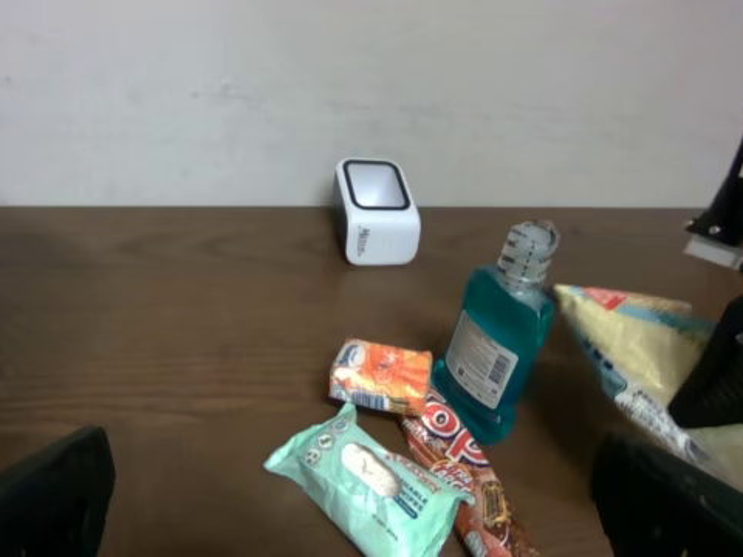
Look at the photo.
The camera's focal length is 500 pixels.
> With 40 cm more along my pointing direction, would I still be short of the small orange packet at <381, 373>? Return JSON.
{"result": false}
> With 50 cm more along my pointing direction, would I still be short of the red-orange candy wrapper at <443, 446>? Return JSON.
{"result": false}
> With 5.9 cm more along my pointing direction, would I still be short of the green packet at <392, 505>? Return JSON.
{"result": true}
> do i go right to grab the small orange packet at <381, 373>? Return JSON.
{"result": true}
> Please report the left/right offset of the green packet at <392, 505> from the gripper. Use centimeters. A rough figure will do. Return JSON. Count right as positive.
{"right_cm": 3}
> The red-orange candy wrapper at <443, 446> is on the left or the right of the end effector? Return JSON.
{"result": "right"}
